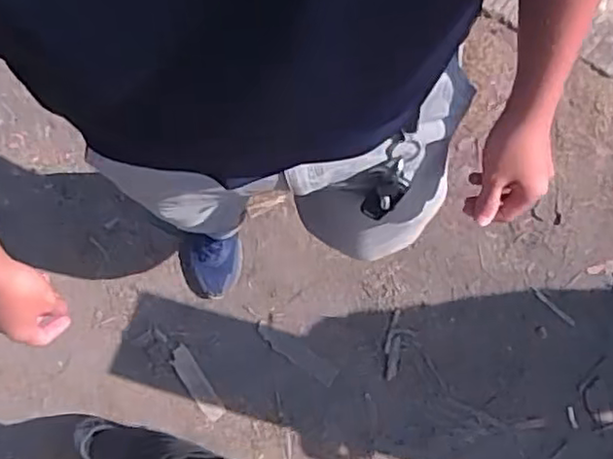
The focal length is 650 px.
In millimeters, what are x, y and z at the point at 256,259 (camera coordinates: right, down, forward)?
(-114, 68, 1458)

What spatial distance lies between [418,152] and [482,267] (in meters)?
0.886

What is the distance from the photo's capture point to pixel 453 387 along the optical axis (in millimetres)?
1433

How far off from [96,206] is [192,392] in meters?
0.473

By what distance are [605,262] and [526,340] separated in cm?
25.7

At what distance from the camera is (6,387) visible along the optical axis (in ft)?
4.574

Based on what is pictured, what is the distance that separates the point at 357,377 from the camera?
1.434 meters

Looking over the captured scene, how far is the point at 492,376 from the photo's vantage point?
4.749 ft

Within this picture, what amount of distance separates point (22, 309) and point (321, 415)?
36.09 inches

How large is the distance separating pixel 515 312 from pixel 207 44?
51.22 inches

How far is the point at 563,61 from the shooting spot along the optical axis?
1.766ft

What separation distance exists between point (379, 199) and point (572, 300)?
954mm

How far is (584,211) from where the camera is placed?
1.498 metres

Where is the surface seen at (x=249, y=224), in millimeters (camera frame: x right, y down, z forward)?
(-129, -11, 1460)

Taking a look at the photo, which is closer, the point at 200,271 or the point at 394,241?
the point at 394,241

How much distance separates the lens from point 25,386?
1.392m

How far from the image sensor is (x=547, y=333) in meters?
1.452

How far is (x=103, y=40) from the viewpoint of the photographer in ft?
0.988

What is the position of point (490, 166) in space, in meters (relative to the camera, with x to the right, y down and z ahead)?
(0.180, -0.061, 0.640)
